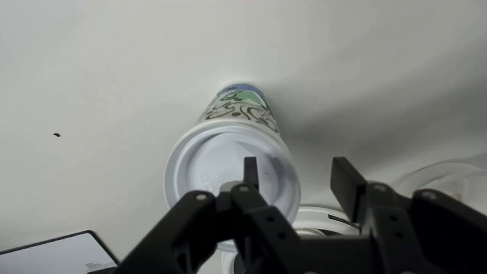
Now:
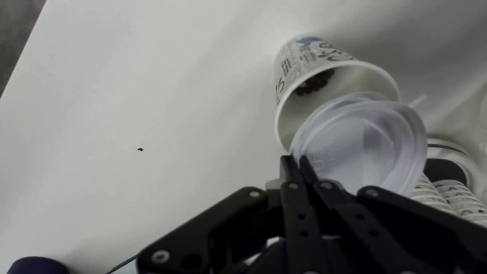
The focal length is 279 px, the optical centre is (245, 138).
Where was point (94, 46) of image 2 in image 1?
[34, 19]
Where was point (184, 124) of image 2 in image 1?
[108, 123]
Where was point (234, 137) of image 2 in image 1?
[156, 153]
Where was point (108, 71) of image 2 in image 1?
[42, 47]
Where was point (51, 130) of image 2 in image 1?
out of view
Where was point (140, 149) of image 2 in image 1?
[57, 134]
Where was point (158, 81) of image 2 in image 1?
[91, 74]
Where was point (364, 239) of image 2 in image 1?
on the gripper
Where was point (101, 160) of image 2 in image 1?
[12, 133]
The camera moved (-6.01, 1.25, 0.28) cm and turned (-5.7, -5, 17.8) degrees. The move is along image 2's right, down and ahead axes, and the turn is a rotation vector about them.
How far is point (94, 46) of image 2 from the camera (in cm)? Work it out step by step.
Same point in image 1: (34, 19)
Lens distortion: small
Corrected for the turn = (34, 19) rotated by (5.7, 5, -17.8) degrees = (34, 60)
Parallax in x = 34 − 94 = -60 px
Pixels from centre = 34 − 245 = -211 px
Depth = (focal length × move right − pixels from centre × move ahead) / parallax = (279 × (-6.01) − (-211) × 0.28) / (-60) = (-1676.79 − (-59.08)) / (-60) = -1617.71 / (-60) = 27.0 cm
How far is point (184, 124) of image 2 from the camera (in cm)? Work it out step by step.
Same point in image 1: (108, 123)
Lens distortion: small
Corrected for the turn = (108, 123) rotated by (5.7, 5, -17.8) degrees = (134, 134)
Parallax in x = 134 − 184 = -50 px
Pixels from centre = 134 − 245 = -111 px
Depth = (focal length × move right − pixels from centre × move ahead) / parallax = (279 × (-6.01) − (-111) × 0.28) / (-50) = (-1676.79 − (-31.08)) / (-50) = -1645.71 / (-50) = 32.9 cm
